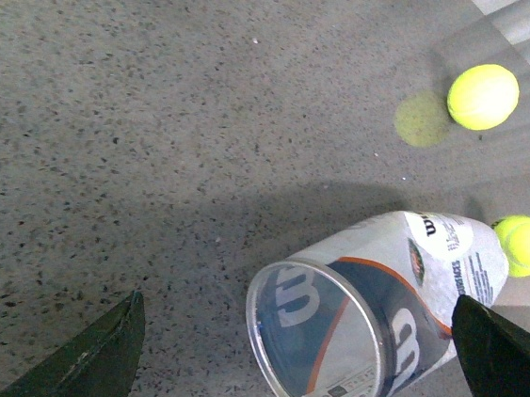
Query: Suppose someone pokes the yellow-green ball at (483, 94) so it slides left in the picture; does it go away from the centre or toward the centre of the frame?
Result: toward the centre
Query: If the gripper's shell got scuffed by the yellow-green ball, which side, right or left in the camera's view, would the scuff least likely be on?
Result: left
